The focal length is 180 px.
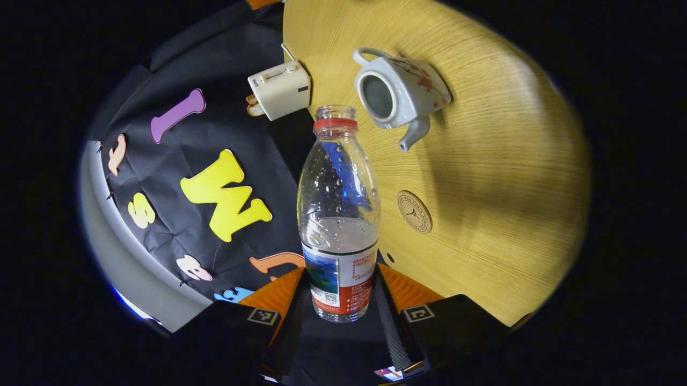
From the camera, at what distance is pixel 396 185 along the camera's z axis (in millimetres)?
319

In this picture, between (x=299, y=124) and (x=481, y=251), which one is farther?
(x=299, y=124)

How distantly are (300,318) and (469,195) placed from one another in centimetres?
20.5

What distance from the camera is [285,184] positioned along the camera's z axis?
0.636 metres

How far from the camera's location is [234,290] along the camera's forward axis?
0.694m

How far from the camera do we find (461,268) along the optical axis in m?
0.216

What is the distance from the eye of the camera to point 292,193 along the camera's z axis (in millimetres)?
648

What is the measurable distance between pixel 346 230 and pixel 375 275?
59 mm

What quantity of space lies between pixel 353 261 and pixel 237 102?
803 mm

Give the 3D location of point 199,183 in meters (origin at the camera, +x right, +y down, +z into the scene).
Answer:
(-0.624, -0.071, 0.556)

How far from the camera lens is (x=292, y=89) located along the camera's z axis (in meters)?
0.342

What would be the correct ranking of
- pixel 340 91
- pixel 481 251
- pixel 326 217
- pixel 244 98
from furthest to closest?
pixel 244 98 → pixel 340 91 → pixel 481 251 → pixel 326 217

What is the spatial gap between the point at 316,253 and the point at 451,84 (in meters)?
0.191

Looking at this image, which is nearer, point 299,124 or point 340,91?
point 340,91

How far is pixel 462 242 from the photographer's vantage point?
19.8 cm

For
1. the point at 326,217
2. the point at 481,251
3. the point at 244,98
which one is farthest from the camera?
the point at 244,98

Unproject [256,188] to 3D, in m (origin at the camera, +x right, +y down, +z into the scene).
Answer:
(-0.339, -0.040, 0.616)

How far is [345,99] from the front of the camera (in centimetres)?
30.0

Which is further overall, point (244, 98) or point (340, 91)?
point (244, 98)

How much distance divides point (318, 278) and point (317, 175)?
8.1 cm

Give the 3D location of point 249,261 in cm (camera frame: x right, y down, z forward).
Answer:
(-43.8, 34.1, 66.8)

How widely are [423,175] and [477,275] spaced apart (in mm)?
205

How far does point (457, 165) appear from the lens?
6.03 inches
